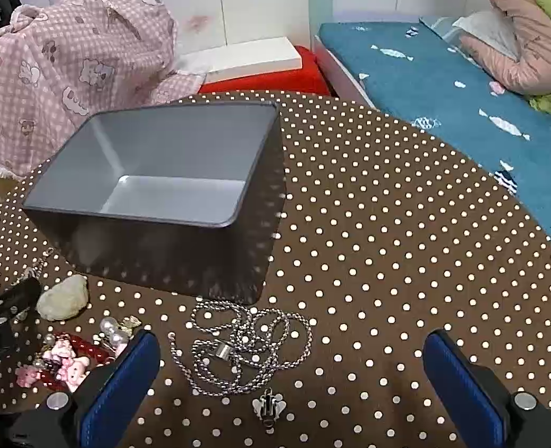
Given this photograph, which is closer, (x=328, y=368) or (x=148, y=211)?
(x=328, y=368)

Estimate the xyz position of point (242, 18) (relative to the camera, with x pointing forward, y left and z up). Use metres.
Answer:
(1.214, 0.154, 0.896)

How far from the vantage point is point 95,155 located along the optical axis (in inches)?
8.45

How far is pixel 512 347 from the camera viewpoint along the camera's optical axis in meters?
0.14

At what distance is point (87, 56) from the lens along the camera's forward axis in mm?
677

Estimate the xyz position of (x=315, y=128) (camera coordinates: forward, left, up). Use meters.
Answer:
(0.273, -0.034, 0.083)

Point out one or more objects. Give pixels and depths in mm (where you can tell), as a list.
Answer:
- silver chain necklace [244,352]
- pale stone [63,299]: 177 mm
- teal cover [529,135]: 705 mm
- brown polka-dot table [371,267]: 183 mm
- grey metal box [165,178]: 246 mm
- pink checked cloth [55,62]: 583 mm

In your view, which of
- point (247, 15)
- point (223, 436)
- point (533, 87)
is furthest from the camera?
point (247, 15)

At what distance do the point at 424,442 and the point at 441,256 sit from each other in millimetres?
111

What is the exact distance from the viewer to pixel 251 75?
112.6 centimetres

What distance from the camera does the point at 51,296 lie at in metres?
0.18

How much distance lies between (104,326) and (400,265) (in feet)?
0.59

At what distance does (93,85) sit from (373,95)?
794mm

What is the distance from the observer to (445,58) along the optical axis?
1011 millimetres

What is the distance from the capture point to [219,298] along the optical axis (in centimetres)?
17.7

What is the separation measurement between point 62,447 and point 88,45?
36.90 inches

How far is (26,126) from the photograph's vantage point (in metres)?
0.62

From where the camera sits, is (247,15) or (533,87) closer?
(533,87)
